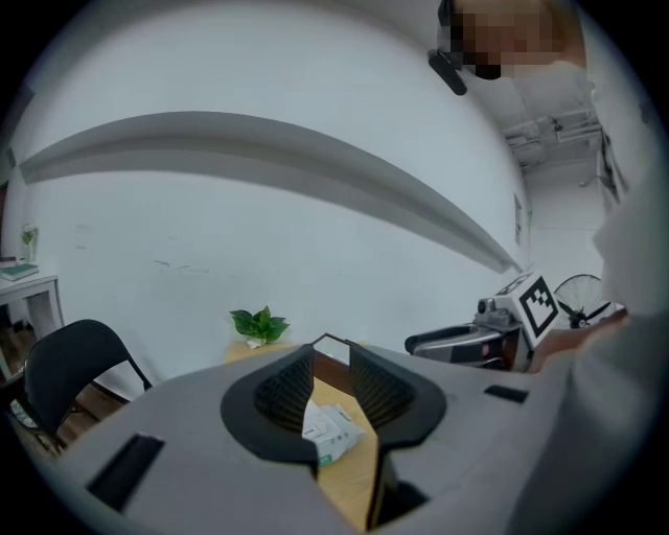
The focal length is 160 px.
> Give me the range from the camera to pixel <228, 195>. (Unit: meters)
0.488 m
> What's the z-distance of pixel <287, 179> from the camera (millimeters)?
550 mm
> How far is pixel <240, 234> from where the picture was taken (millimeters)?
520 mm
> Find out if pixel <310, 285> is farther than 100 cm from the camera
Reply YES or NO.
NO
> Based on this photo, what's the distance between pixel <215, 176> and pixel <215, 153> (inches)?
4.0 in
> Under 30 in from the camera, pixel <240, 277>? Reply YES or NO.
YES
